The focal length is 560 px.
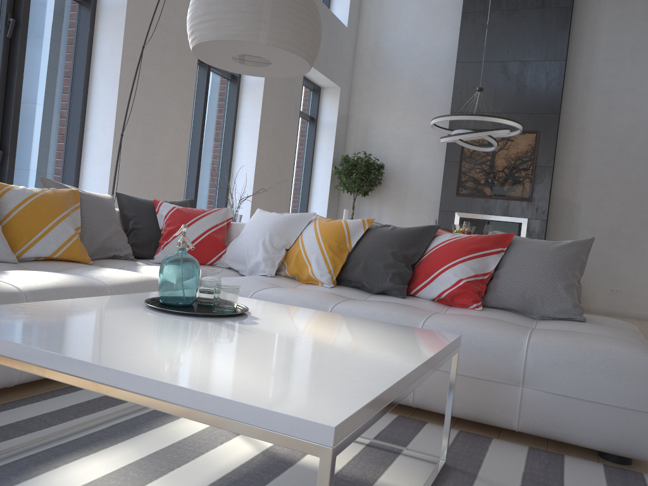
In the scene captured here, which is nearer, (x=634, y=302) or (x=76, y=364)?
(x=76, y=364)

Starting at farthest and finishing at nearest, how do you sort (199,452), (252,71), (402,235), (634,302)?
(634,302) → (402,235) → (252,71) → (199,452)

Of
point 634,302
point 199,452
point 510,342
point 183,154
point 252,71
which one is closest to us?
point 199,452

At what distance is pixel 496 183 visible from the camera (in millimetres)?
8009

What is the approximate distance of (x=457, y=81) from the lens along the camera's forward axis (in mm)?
8278

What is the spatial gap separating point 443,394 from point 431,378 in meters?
0.08

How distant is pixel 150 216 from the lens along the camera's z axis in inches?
142

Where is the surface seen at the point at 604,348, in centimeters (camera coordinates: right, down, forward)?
(104, 39, 208)

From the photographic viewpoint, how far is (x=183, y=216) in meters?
3.54

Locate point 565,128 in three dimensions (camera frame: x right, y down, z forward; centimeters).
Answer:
(343, -163, 797)

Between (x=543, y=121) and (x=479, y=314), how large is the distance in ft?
19.6

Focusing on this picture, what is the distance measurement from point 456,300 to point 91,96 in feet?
12.1

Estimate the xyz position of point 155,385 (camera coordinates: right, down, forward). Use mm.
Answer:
(-300, 254, 998)

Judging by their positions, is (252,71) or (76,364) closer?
(76,364)

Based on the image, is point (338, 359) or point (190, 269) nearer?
point (338, 359)

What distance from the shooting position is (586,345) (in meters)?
2.10

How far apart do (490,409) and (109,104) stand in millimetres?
3998

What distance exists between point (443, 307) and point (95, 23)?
3.94m

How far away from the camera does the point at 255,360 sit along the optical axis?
1.22 metres

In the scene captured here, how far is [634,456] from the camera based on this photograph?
1993 millimetres

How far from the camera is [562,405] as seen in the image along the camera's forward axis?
2063 mm

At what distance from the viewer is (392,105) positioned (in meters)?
9.00

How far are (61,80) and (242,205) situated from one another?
2.64 meters
